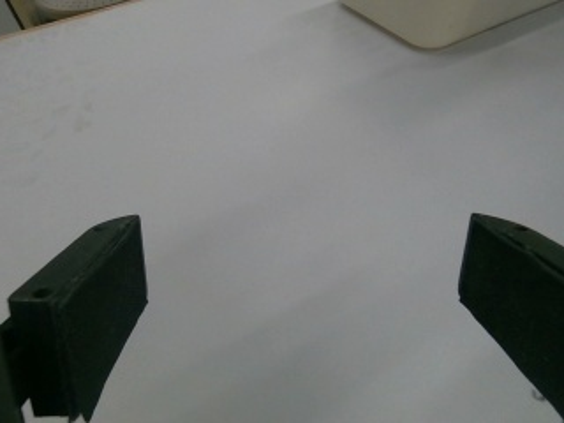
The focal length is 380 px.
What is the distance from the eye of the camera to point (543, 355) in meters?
0.075

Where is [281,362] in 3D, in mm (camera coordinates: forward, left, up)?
(159, 1, -63)

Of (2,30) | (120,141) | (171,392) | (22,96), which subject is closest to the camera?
(171,392)

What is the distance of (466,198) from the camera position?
0.212 m

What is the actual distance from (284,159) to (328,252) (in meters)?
0.071

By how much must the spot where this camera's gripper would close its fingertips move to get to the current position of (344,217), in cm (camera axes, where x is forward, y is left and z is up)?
(9.2, -3.0, 0.4)

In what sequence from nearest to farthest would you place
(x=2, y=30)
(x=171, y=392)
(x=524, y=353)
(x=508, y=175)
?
(x=524, y=353), (x=171, y=392), (x=508, y=175), (x=2, y=30)

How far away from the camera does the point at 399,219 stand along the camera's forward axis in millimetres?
205

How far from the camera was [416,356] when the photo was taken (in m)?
0.160

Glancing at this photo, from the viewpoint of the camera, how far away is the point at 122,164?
0.237 m

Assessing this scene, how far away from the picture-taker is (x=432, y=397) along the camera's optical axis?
15.0 centimetres

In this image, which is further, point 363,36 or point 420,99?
point 363,36

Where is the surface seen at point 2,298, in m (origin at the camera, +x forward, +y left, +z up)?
(0.180, 0.137, -0.043)

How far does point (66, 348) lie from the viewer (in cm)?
6.2

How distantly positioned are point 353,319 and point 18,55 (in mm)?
365

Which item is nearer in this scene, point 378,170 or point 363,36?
point 378,170

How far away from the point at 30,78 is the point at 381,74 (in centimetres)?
28.4

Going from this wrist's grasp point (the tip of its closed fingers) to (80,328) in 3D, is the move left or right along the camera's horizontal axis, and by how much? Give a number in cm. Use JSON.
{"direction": "left", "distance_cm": 3.9}

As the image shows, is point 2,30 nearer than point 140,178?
No

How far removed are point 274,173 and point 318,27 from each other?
18.4 centimetres

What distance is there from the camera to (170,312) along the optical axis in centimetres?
17.4

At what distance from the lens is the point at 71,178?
23.0 centimetres

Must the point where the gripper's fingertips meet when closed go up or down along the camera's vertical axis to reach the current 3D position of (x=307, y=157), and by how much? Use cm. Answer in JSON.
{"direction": "up", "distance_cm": 4.0}

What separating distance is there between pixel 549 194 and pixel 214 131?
199mm

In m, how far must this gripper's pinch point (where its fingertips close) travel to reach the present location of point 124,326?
0.053

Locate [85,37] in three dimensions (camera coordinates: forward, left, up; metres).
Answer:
(0.346, 0.184, 0.162)

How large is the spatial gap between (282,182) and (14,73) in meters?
0.264
